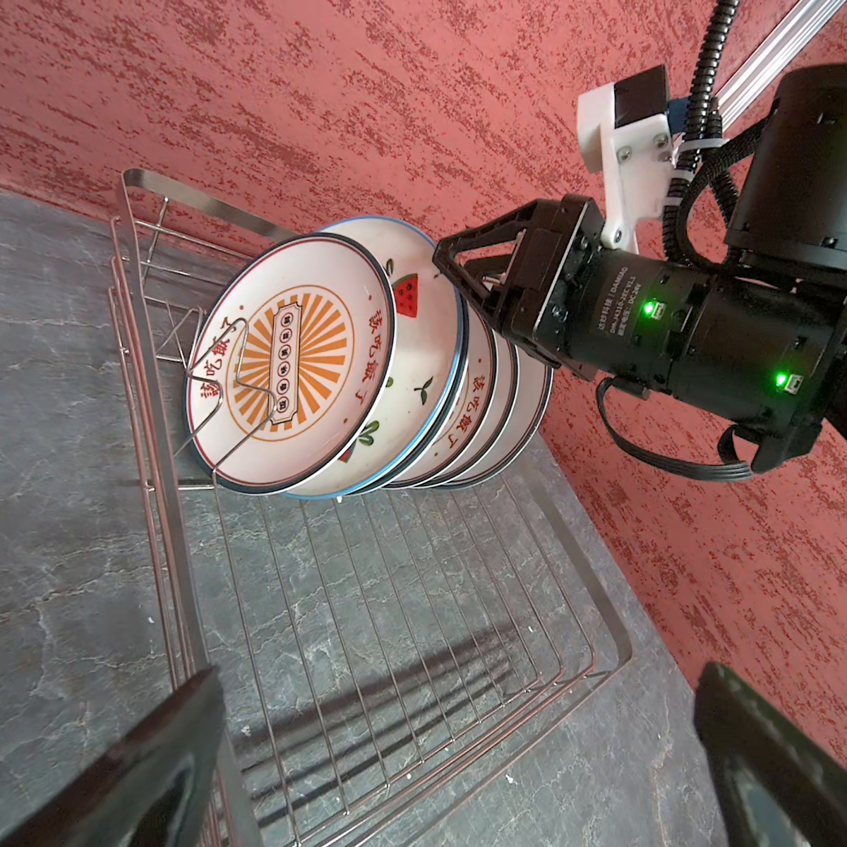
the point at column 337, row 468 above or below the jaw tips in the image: above
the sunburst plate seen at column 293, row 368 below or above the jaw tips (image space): above
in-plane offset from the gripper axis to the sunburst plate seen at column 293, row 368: left: 0.114m and down: 0.032m
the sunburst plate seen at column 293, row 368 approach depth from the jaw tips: 0.257m
